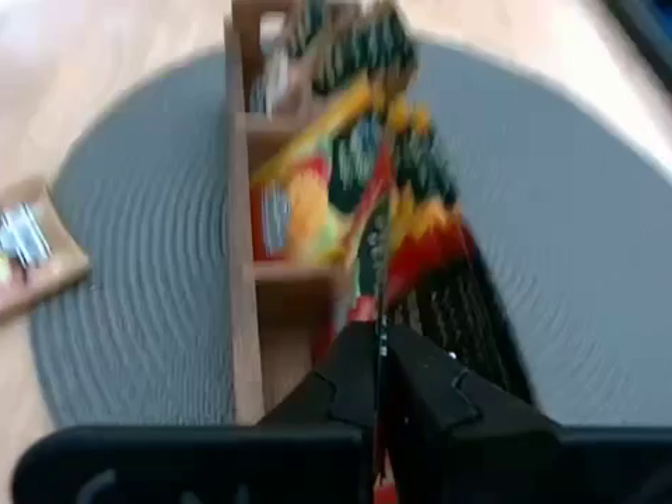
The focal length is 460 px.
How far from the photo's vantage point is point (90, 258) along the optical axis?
203mm

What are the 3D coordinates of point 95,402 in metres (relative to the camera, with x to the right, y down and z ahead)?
(-0.091, 0.057, 0.169)

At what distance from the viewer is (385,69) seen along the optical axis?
0.632 feet

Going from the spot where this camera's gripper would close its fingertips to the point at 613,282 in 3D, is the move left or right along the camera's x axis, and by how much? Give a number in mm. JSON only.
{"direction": "right", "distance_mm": 139}

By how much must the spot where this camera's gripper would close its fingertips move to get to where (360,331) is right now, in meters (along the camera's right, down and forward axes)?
(-0.004, -0.003, -0.014)

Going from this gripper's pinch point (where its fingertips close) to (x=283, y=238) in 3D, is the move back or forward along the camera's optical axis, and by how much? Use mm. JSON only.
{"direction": "forward", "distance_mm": 68}

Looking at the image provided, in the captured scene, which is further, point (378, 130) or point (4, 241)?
point (4, 241)

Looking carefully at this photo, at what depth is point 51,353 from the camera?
0.579 ft

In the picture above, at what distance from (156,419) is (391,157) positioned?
0.130 metres

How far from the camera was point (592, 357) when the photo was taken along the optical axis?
0.215 metres

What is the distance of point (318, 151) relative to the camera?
0.186 meters

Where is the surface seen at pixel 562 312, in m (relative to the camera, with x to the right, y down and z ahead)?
(0.112, 0.030, 0.227)

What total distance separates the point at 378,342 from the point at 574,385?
0.517ft

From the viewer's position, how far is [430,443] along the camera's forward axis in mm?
66

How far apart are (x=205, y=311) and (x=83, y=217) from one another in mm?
79

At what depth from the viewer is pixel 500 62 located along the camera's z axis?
0.358 metres

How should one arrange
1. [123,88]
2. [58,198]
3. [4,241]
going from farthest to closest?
[123,88]
[58,198]
[4,241]

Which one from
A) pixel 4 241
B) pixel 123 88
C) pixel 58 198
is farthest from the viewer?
pixel 123 88

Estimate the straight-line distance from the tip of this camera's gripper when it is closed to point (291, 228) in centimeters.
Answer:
7.9

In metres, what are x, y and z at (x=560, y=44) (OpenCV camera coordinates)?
(0.192, -0.178, 0.391)

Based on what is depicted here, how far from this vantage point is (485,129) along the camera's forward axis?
11.93 inches

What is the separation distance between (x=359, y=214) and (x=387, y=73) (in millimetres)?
70

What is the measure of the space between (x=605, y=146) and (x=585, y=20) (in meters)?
0.189

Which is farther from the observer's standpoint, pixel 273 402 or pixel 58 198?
pixel 58 198

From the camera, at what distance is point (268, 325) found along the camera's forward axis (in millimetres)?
183

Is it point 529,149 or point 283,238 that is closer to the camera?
point 283,238

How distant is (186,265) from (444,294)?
0.126 m
